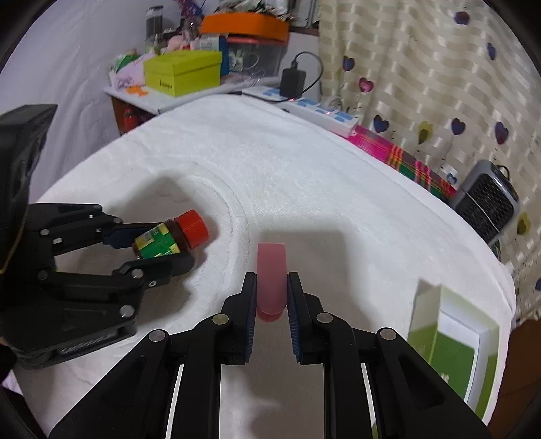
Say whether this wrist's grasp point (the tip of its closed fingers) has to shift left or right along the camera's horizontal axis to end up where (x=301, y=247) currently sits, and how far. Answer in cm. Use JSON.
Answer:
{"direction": "right", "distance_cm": 2.7}

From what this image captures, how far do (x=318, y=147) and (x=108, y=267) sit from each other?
0.290 m

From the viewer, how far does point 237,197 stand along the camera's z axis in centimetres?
20.2

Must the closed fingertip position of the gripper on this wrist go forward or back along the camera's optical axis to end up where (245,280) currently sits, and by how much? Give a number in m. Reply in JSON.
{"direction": "back", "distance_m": 0.022}

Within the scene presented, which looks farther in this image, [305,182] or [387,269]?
[305,182]

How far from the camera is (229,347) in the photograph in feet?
0.216

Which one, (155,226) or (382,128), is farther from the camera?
(382,128)

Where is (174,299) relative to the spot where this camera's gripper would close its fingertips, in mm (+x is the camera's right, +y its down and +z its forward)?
(-72, 19, 9)

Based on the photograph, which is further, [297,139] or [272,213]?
[297,139]

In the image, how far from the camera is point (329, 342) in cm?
6.4

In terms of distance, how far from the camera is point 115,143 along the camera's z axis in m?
0.253

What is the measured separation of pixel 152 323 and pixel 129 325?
0.061 m

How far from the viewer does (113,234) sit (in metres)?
0.116

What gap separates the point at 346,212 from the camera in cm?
20.8

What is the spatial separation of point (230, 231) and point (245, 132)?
0.169 m

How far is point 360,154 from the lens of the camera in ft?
0.925

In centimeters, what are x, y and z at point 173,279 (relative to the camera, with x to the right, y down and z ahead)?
(-7.6, 4.2, 14.7)

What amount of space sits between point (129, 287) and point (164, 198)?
12.4 cm

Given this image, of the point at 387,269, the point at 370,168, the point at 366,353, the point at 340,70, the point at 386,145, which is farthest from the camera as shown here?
the point at 340,70

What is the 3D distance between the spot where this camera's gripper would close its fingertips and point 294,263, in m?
0.045

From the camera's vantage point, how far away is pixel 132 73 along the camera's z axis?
0.452 meters

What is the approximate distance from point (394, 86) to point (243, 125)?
0.418 m

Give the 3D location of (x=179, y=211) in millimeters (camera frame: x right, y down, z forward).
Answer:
(-85, -14, 184)

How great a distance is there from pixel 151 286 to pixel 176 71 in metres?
0.500

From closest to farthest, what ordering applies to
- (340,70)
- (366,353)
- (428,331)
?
(366,353) → (428,331) → (340,70)

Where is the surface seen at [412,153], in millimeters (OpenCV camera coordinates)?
(396, -202, 448)

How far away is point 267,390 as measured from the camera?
0.109 metres
